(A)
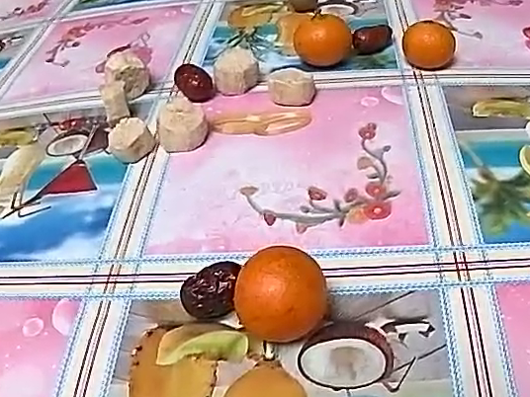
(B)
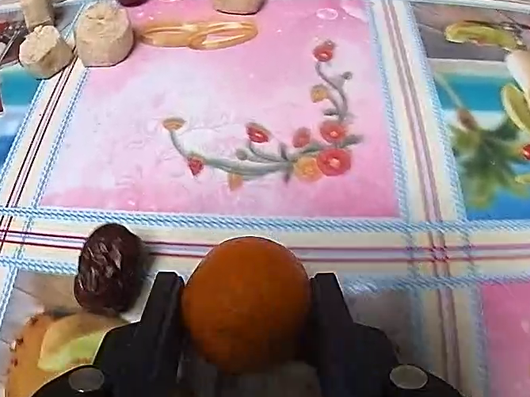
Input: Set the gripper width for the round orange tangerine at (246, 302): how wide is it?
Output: 2.8 centimeters
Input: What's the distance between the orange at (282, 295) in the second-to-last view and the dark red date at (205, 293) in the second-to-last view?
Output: 3.6 centimeters
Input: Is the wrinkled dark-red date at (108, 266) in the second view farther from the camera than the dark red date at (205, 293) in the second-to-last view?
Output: no
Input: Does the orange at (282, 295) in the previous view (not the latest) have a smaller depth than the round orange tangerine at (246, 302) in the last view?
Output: no
